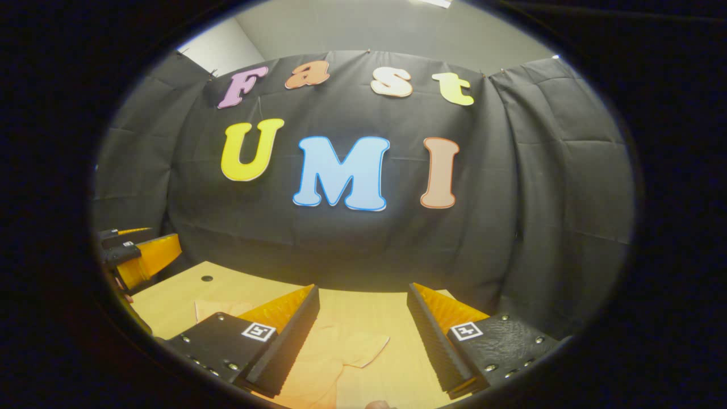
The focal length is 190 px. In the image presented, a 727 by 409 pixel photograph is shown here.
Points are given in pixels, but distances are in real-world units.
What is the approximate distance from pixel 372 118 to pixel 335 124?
15.0 cm

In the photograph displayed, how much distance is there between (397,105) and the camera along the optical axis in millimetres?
639

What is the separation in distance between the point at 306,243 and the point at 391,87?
0.850 m

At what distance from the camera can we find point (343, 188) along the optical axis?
2.127 ft

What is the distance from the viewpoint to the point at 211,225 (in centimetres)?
61.4

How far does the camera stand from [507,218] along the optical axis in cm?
59.0

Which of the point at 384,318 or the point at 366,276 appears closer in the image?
the point at 384,318

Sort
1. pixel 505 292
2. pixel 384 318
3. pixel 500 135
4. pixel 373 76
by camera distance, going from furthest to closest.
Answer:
pixel 373 76, pixel 500 135, pixel 505 292, pixel 384 318

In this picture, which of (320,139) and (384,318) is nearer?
(384,318)

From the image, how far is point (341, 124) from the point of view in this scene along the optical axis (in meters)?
0.648

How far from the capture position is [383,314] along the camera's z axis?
489mm

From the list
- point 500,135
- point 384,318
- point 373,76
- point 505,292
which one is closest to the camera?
point 384,318

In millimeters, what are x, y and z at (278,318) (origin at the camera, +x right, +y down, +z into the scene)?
(-52, 75, 82)

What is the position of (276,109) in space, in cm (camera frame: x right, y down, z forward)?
(-40.2, -52.2, 64.2)

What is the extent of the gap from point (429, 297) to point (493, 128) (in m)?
0.870

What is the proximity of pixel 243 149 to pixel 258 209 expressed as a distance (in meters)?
0.323

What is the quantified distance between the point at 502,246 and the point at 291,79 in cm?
135.5

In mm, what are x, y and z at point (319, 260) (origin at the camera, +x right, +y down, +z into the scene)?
(-168, 219, 649)

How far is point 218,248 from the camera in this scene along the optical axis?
61.7cm

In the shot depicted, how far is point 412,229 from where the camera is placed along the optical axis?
649 mm

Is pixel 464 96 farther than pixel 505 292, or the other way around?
pixel 464 96

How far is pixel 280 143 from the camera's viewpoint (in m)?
0.644

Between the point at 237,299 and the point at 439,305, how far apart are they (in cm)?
63.9
